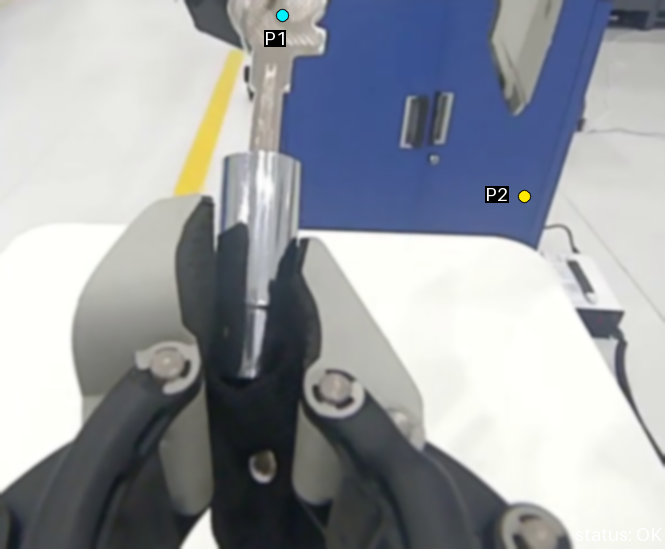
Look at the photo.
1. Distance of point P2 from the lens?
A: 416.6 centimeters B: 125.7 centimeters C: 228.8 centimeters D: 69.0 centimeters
B
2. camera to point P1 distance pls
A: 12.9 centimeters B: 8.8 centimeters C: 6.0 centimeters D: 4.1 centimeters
A
